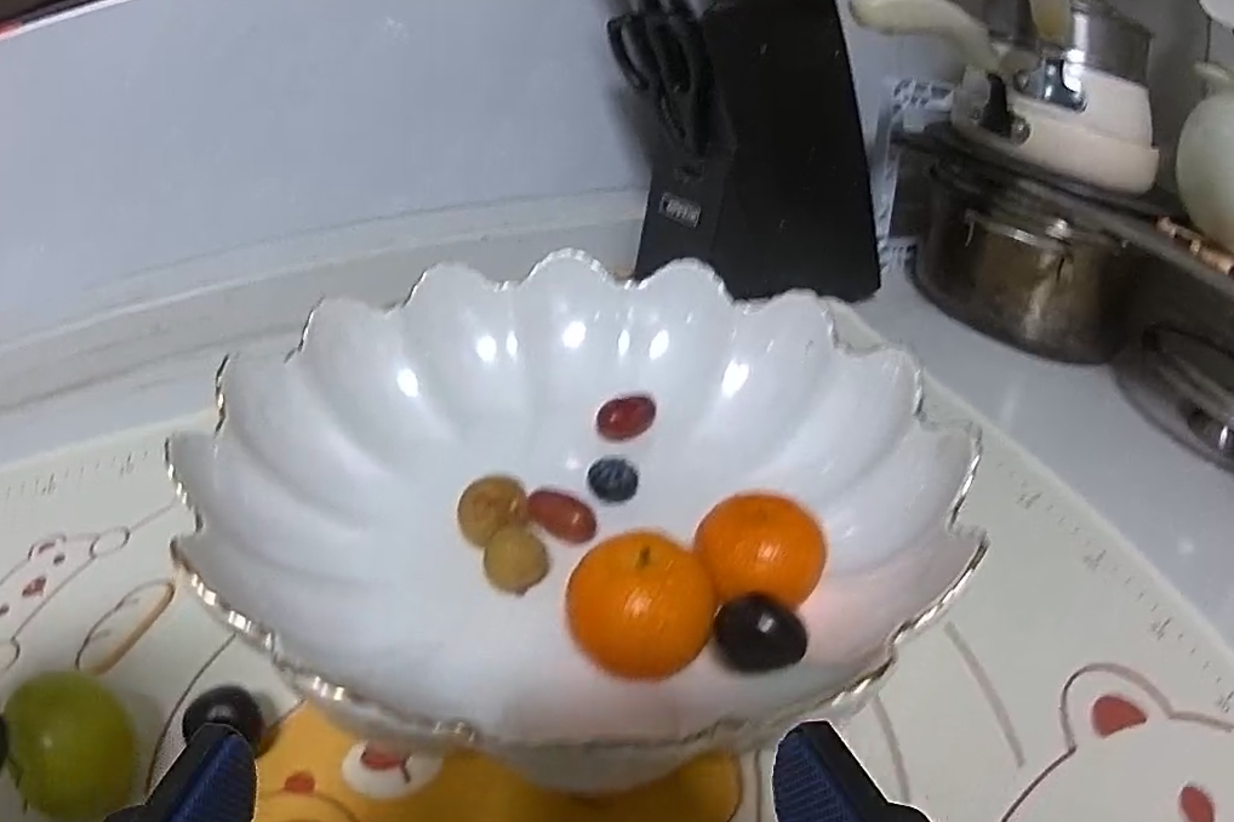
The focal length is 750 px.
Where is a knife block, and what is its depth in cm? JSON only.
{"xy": [775, 206], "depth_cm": 42.0}
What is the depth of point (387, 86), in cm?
41.5
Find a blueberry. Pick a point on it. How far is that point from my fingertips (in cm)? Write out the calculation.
Where the fingertips would meet: pixel (518, 730), depth ≈ 12.9 cm
Blueberry: pixel (760, 633), depth ≈ 21.3 cm
Forward = object depth − fingertip depth = 21.3 − 12.9 = 8.4 cm
Right of the fingertips ≈ 7.3 cm
Down from the fingertips ≈ -0.4 cm
Distance = √(forward² + right² + down²) = √(8.4² + 7.3² + (-0.4)²) = 11.1 cm
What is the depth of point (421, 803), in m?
0.213
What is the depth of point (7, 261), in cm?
39.0
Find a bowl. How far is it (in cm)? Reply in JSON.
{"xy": [330, 551], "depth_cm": 28.2}
